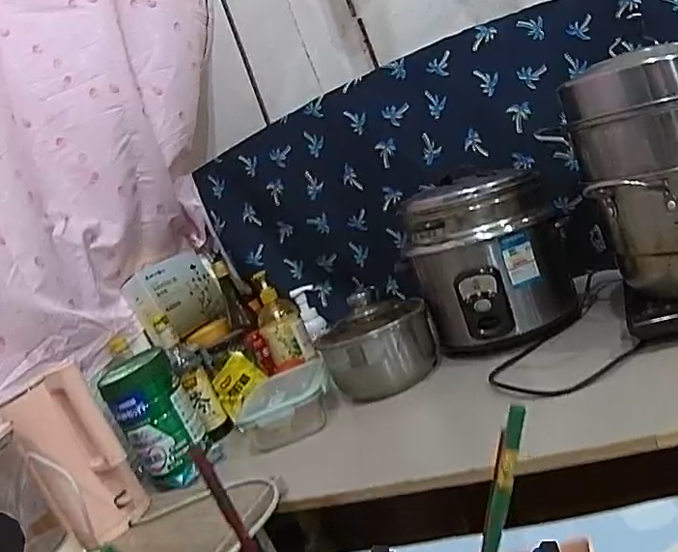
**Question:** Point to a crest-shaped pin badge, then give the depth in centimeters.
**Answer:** not visible

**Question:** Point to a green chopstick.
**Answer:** (x=496, y=521)

